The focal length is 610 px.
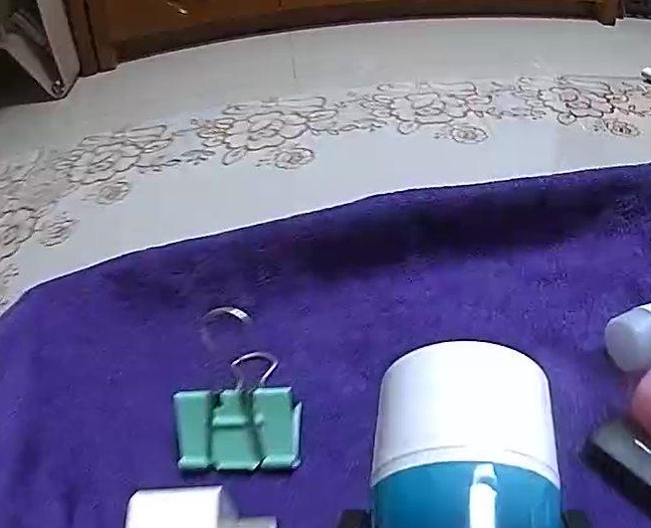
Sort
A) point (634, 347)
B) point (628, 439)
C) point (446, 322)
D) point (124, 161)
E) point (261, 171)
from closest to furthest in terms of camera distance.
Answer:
point (628, 439), point (634, 347), point (446, 322), point (261, 171), point (124, 161)

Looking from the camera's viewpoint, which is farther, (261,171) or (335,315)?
(261,171)

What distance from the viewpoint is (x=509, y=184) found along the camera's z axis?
26.5 cm

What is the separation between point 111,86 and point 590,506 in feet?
6.171

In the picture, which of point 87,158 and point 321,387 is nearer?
point 321,387

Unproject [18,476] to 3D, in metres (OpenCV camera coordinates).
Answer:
(-0.107, 0.064, 0.179)

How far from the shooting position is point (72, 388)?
0.222 m

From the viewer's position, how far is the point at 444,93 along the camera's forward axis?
0.438 meters

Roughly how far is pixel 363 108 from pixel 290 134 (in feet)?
0.193

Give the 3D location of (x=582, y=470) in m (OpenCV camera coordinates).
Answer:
(0.085, 0.068, 0.183)

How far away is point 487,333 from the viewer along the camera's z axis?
23.7 cm

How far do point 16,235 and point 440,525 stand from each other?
35.0 cm

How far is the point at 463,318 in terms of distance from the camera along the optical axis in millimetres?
245

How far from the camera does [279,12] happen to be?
1.876 meters

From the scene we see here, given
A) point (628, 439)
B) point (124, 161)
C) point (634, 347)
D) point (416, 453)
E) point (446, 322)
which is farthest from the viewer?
point (124, 161)

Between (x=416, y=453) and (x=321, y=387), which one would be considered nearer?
(x=416, y=453)

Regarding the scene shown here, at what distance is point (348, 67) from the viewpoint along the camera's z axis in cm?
163.8

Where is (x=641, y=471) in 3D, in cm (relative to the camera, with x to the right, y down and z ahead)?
(10.0, 6.5, 16.9)

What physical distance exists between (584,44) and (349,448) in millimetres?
1911

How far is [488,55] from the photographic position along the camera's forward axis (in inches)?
65.39

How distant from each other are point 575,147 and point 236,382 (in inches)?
10.41

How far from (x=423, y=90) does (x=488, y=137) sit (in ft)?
0.281

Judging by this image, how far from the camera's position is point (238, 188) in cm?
35.6
